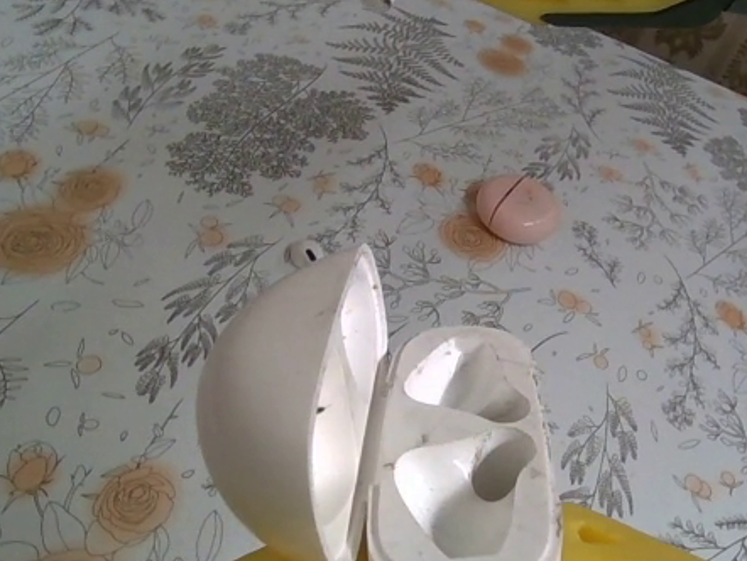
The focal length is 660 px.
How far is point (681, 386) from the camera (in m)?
0.35
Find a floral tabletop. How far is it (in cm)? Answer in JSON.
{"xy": [105, 114], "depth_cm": 37.3}
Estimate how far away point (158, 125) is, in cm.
37.7
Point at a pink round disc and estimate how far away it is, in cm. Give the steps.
Position in the image: (516, 208)
Endpoints: (474, 209), (561, 209)
Span in the image = 561 - 474 = 87 px
Physical span ≈ 5.2 cm
Distance = focal length * physical span / span in the image = 660 * 5.2 / 87 = 39.4 cm
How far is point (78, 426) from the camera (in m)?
0.25
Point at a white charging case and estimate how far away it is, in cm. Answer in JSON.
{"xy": [468, 519], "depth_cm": 7.2}
